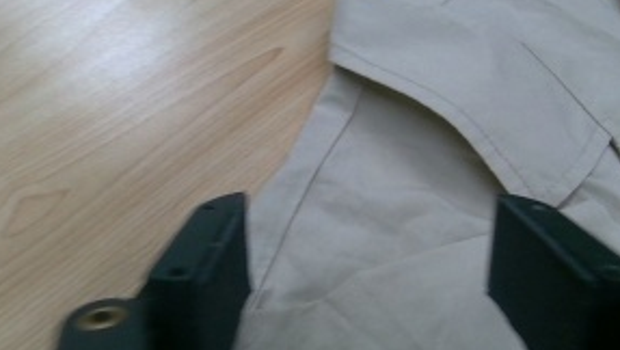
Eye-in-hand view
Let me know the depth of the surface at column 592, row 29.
7.0 in
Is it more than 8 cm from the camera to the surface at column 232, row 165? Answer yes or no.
yes
